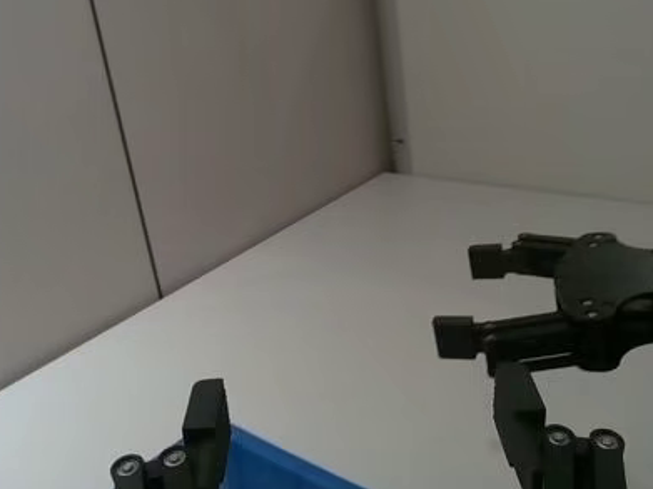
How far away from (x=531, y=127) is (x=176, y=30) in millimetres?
441

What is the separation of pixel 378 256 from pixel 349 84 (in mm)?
270

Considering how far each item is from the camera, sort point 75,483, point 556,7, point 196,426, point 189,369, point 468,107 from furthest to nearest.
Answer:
point 468,107
point 556,7
point 189,369
point 75,483
point 196,426

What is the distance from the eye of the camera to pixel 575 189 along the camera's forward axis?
2.643 feet

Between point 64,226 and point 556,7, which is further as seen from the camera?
point 556,7

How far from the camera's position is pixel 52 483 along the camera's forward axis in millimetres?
463

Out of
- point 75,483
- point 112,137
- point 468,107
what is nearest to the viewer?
point 75,483

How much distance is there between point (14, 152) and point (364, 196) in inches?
18.63

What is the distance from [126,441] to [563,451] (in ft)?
1.315

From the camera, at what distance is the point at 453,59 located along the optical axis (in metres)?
0.818

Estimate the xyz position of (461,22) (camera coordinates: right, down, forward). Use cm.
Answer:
(16.8, -27.5, 79.1)

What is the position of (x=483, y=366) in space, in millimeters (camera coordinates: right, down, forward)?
(125, 96, 538)

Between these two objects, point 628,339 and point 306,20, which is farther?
point 306,20

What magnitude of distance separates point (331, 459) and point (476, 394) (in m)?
0.123

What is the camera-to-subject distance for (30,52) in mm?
536

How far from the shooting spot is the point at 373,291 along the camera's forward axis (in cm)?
66.6

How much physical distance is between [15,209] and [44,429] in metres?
0.181

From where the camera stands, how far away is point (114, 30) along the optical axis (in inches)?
23.26

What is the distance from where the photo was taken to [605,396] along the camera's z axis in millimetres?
489

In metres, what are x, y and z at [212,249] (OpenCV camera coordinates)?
(-0.127, 0.004, 0.742)

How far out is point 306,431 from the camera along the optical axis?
19.28 inches

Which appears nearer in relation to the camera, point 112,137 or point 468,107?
point 112,137

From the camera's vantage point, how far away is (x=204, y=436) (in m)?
0.174
